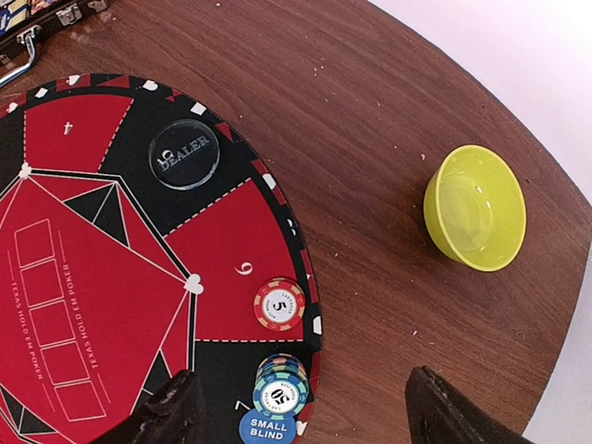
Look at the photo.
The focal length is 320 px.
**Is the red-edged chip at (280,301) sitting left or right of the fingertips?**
left

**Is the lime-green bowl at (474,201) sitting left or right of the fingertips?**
right

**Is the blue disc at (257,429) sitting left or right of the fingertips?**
left

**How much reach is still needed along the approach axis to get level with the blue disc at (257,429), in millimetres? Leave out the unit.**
71

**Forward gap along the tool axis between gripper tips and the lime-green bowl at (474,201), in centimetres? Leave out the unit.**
20.7

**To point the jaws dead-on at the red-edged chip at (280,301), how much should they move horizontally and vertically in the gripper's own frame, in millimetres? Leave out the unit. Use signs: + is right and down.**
-17, 69

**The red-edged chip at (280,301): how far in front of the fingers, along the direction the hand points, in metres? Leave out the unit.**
0.135

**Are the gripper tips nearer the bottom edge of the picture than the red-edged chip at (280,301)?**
yes

